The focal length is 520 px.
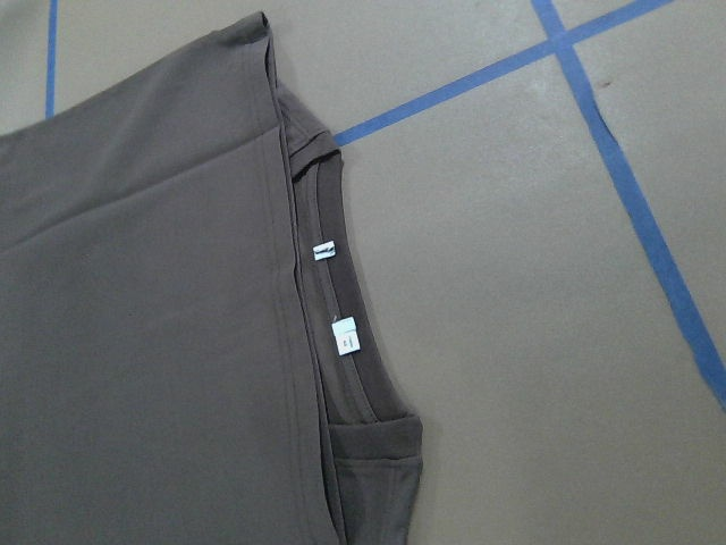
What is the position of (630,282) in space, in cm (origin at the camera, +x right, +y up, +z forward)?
(12.5, -0.5, 24.7)

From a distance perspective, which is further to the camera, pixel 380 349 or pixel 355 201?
pixel 355 201

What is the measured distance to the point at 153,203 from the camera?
0.381m

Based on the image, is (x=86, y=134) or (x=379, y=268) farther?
(x=86, y=134)

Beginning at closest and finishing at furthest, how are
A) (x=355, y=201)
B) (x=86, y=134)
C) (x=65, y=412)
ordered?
(x=355, y=201)
(x=65, y=412)
(x=86, y=134)

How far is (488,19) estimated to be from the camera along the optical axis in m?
0.319

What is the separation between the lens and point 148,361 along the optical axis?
0.339 m

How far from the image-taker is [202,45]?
41.3cm

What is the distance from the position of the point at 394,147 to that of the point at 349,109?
1.79 inches

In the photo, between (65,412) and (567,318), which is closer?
(567,318)

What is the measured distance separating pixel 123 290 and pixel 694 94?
1.197 ft

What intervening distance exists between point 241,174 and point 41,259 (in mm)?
187

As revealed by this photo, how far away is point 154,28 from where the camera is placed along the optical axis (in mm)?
443

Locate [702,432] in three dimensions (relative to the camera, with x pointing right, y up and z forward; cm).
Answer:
(14.2, -6.7, 21.9)

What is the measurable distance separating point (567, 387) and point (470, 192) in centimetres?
11.4

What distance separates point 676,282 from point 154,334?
0.988 feet

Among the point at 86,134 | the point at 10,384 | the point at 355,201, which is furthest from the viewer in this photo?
the point at 86,134

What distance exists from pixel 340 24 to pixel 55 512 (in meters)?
0.373

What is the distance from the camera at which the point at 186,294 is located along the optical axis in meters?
0.344

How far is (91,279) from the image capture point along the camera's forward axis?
1.255 ft

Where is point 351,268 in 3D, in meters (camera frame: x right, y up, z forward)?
(-0.008, 0.001, 0.304)

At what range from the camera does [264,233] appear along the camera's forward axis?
0.334 meters

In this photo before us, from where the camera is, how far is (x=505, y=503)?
239mm
